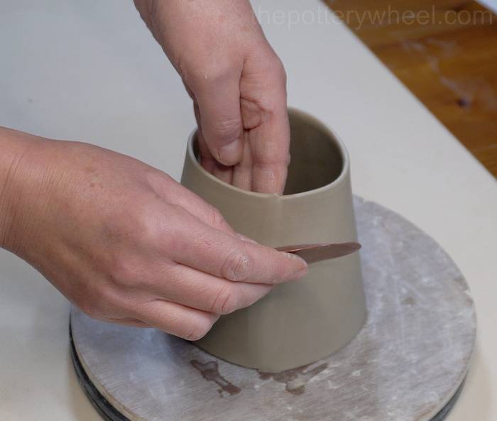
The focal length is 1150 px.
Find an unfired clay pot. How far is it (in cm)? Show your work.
Position in the image: (292, 222)
Edges: (286, 369), (297, 111)
Span in the image = √((297 - 286)² + (369 - 111)²) = 258 px
True span ≈ 15.0 cm
Distance from the camera = focal length · true span / span in the image = 1150 · 15.0 / 258 = 66.9 cm
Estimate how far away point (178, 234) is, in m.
0.578
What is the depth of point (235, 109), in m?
0.668
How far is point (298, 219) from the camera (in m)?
0.637
